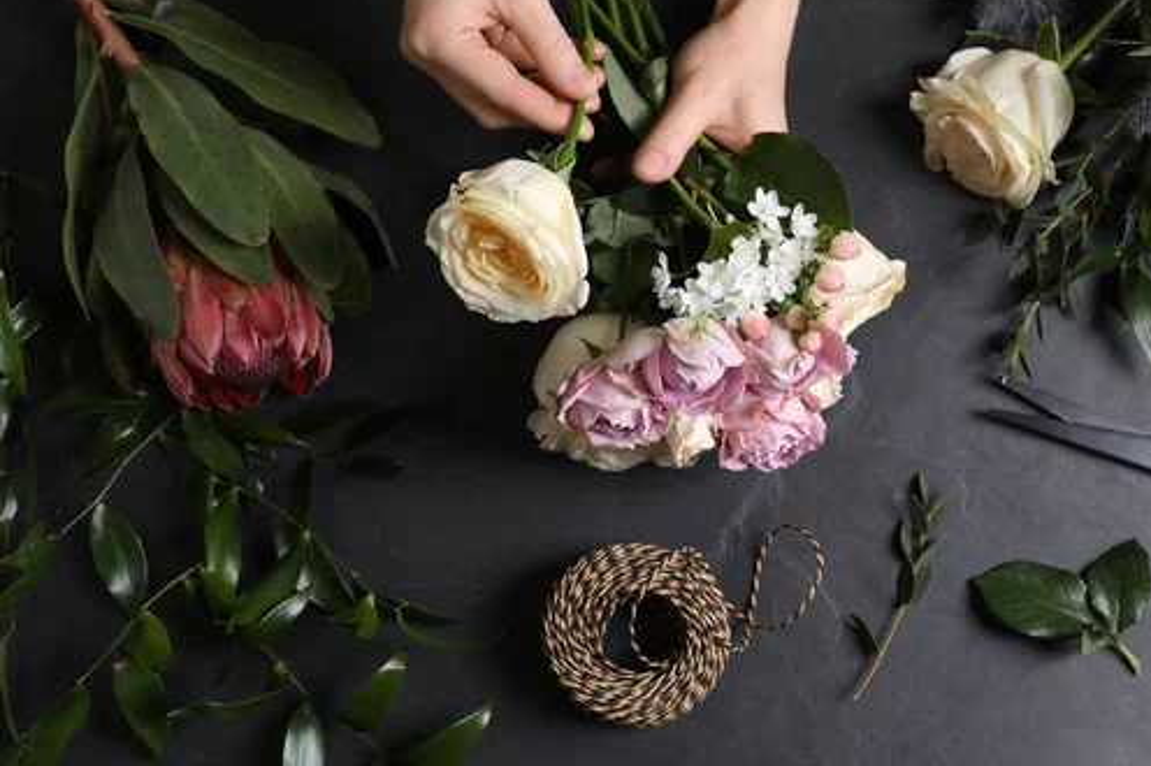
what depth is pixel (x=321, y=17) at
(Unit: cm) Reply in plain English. The depth of pixel (x=321, y=17) is 100.8 centimetres.
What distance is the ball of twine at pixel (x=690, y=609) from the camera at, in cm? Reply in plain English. In camera coordinates, the ball of twine at pixel (x=690, y=609) has a depth of 99.0 centimetres.
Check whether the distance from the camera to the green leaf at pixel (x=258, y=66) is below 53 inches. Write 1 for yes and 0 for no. 1
